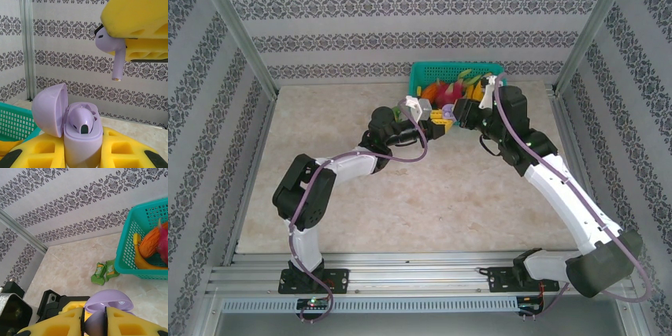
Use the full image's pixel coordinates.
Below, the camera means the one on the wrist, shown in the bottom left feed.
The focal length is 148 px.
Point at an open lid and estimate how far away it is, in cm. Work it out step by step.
Location: (109, 302)
Edges: (86, 302), (130, 299)
Span in the image = sqrt((130 - 86)^2 + (302 - 299)^2) = 44 px
Real span ≈ 4.1 cm
Depth = focal length * real span / span in the image = 148 * 4.1 / 44 = 13.8 cm
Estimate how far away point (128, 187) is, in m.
0.46
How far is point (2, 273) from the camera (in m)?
0.72
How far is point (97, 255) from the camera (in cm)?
62.7
